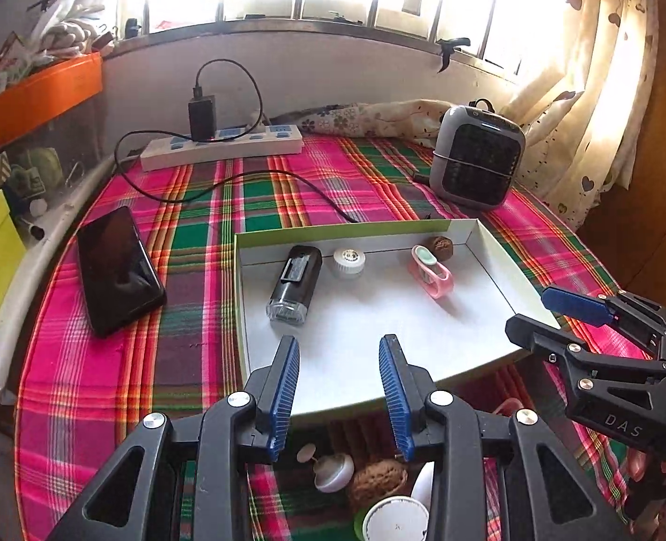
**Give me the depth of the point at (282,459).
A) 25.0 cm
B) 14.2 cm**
B

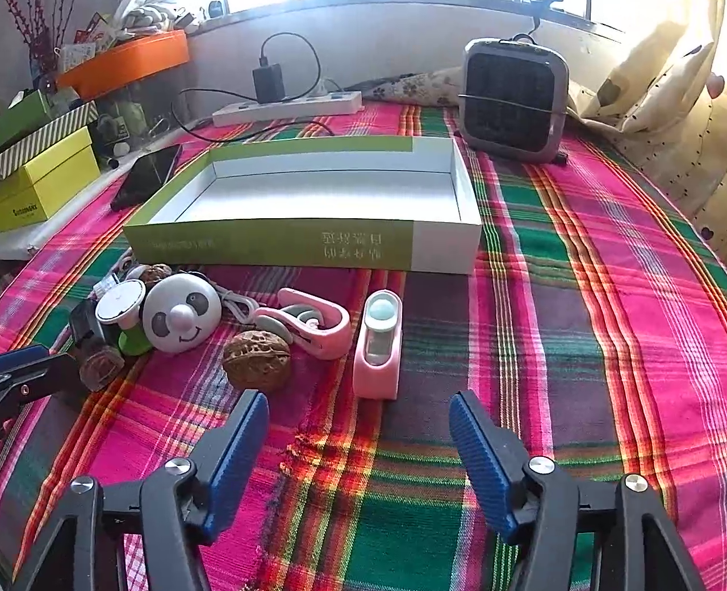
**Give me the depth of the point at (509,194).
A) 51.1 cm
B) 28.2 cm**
B

